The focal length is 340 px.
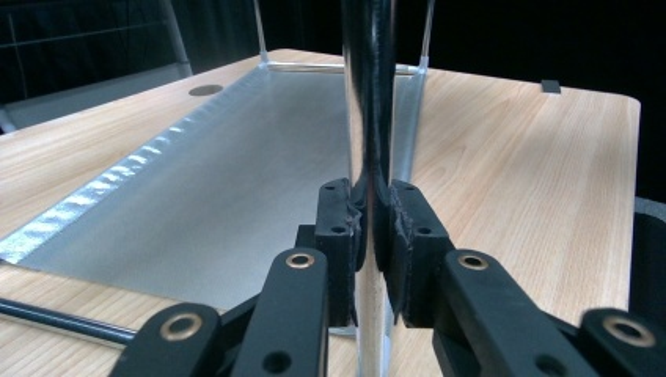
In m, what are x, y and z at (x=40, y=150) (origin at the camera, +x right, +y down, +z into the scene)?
(-0.323, -0.043, 0.372)

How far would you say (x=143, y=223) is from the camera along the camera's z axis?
10.12 inches

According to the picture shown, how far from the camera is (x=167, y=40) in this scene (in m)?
1.63

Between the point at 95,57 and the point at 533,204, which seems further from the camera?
the point at 95,57

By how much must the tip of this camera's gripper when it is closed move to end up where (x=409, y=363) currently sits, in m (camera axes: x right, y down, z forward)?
(0.026, 0.076, 0.048)

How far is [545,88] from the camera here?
44.4cm

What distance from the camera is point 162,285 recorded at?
0.683ft

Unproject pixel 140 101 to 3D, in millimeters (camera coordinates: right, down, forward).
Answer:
(-276, -125, 484)

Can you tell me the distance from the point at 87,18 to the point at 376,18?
190.4cm

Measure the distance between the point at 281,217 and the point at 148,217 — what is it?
10.6 cm

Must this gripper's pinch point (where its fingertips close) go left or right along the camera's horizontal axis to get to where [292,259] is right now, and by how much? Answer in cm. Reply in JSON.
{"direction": "left", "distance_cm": 1.8}

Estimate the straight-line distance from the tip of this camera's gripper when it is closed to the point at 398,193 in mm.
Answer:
19

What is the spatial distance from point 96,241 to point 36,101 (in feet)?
5.03

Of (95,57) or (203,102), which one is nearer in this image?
(203,102)

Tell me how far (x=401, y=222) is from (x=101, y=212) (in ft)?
0.90

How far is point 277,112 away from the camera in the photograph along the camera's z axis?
0.43m

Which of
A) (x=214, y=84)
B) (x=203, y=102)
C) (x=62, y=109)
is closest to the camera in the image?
(x=203, y=102)

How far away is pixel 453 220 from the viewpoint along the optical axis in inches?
9.59

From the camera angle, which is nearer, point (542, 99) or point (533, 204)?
point (533, 204)

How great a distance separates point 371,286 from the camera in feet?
0.31

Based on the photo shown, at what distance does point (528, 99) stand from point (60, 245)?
0.50m

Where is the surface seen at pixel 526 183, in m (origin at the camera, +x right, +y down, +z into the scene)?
(0.158, -0.005, 0.277)

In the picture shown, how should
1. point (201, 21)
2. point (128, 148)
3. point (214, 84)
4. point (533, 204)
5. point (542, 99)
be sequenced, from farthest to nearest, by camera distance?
point (201, 21)
point (214, 84)
point (542, 99)
point (128, 148)
point (533, 204)

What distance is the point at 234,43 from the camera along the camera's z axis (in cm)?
216.3

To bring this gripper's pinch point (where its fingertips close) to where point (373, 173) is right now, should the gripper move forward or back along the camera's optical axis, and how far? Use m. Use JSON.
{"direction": "back", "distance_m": 0.029}

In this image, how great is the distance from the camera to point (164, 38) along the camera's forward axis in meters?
1.62

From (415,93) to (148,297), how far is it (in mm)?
390
